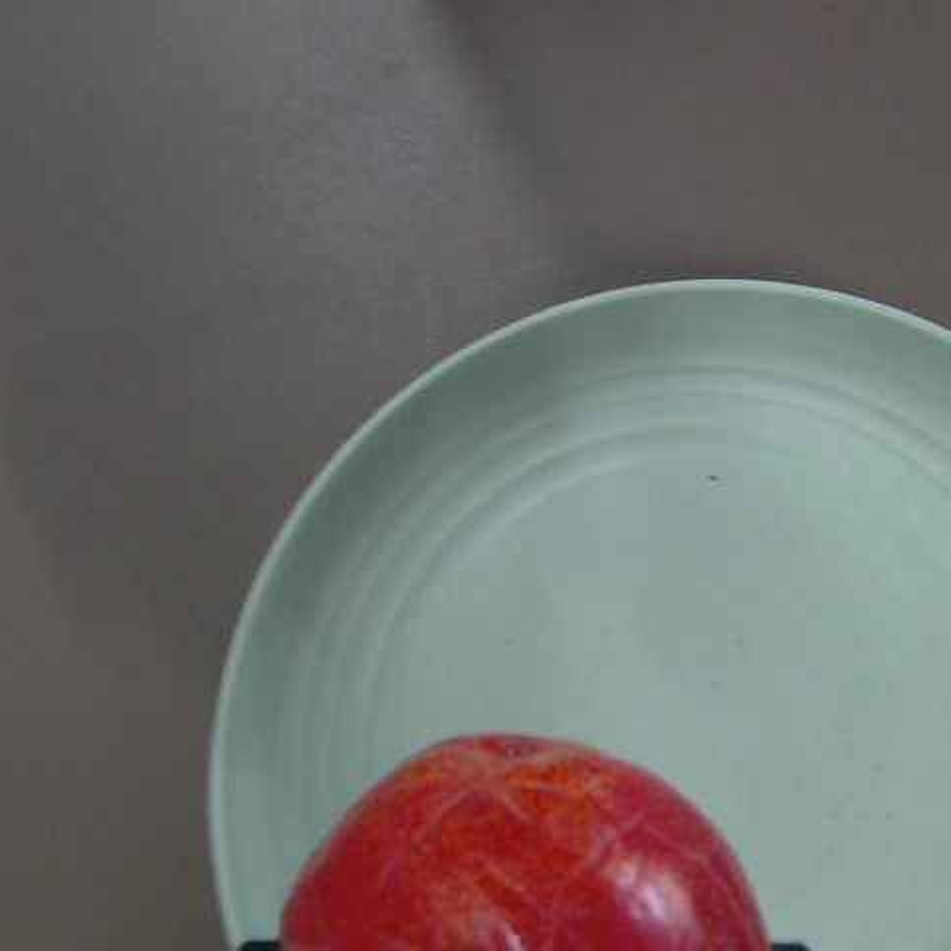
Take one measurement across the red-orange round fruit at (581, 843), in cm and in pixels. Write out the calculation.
Real span ~ 7.5 cm
Endpoints: (323, 843), (726, 843)
Apparent span = 726 - 323 = 403 px
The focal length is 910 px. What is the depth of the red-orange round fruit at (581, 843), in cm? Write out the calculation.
Depth = focal length * real span / apparent span = 910 * 7.5 / 403 = 16.9 cm
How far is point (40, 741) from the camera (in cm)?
25.4
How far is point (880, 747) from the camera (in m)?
0.225
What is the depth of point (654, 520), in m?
0.239
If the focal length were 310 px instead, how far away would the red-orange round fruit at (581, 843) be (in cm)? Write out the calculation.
Depth = focal length * real span / apparent span = 310 * 7.5 / 403 = 5.8 cm
